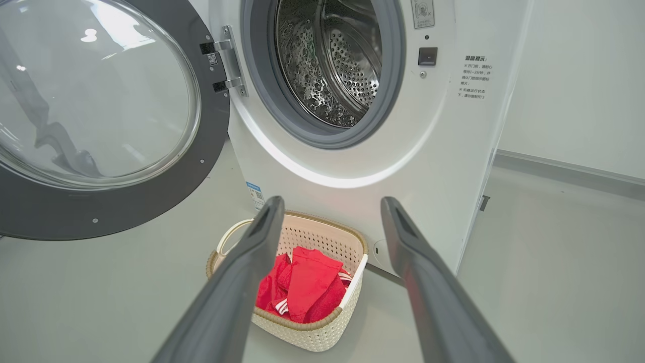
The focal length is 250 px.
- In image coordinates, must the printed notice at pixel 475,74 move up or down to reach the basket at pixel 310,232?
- down
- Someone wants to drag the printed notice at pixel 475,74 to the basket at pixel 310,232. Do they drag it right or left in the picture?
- left
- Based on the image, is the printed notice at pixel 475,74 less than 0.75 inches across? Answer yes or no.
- no
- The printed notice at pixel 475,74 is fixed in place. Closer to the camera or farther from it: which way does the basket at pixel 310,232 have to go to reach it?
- closer
